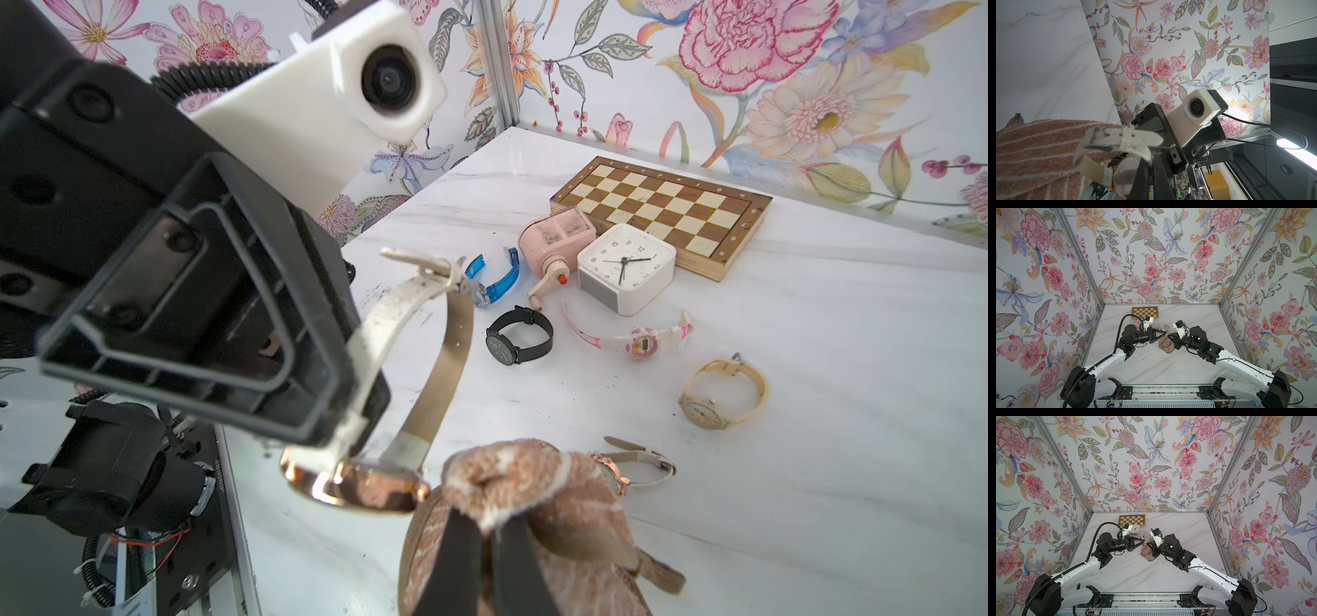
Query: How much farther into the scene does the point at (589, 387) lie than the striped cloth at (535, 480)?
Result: 280 millimetres
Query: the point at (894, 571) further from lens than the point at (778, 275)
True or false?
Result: false
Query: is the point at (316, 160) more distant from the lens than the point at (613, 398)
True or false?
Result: false
